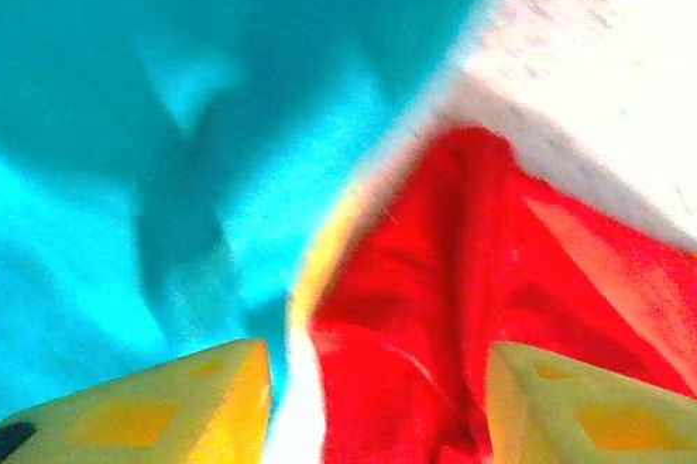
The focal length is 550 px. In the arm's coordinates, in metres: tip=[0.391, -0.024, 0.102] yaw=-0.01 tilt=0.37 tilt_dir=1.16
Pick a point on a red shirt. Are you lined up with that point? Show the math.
Red shirt: at (481, 298)
Where the gripper would land: (338, 240)
Gap right in the image ≈ 0.040 m
Gap up in the image ≈ -0.011 m
Image right, in the arm's axes = (cos(yaw), sin(yaw)) = (cos(-0.01), sin(-0.01)) = (1.000, -0.010)
Image up, in the arm's axes = (-sin(yaw), cos(yaw)) = (0.010, 1.000)
Move = gap right × image right + gap up × image up = 0.040 × (1.000, -0.010) + (-0.011) × (0.010, 1.000) = (0.040, -0.011) m
New position = tip + move = (0.391, -0.024) + (0.040, -0.011) = (0.431, -0.035) m
Length of the move = √(0.040² + (-0.011)²) = 0.041 m
Lined up (within 0.02 m)? 0.041 ≥ 0.02, so no
